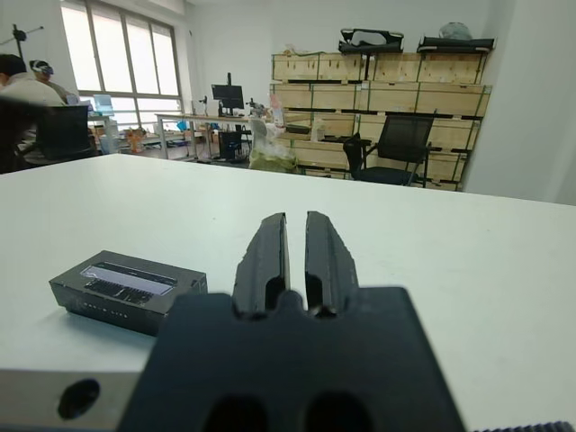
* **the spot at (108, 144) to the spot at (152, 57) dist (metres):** 2.19
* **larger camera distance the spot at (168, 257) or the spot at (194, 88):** spot at (194, 88)
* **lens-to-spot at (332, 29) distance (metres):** 2.97
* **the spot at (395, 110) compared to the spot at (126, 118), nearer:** spot at (395, 110)
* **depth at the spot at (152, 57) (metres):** 4.74
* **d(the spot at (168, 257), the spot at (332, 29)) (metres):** 3.55
